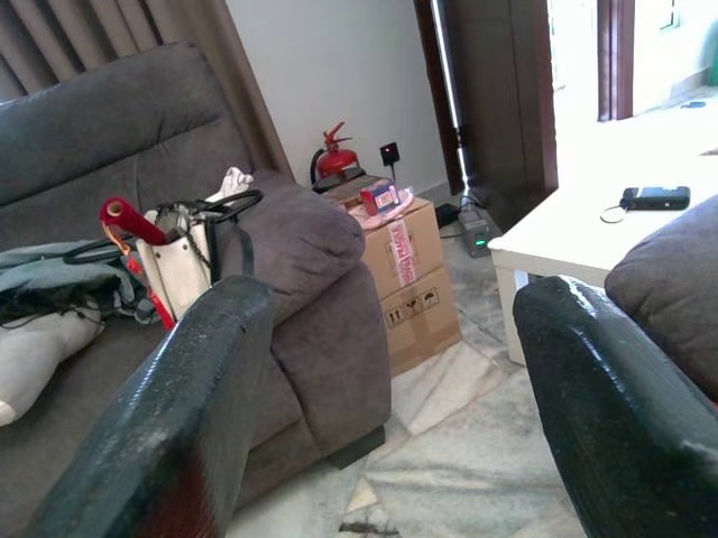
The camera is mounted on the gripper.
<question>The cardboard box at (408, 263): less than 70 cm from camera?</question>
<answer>No.</answer>
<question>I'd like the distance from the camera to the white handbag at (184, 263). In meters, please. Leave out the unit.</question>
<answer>0.850</answer>
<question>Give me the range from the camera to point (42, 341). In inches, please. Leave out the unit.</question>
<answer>29.9</answer>
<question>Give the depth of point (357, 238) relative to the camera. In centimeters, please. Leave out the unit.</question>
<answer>80.6</answer>
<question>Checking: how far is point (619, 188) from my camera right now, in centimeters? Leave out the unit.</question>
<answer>103.2</answer>
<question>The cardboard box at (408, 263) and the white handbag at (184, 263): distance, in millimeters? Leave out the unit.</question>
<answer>513</answer>
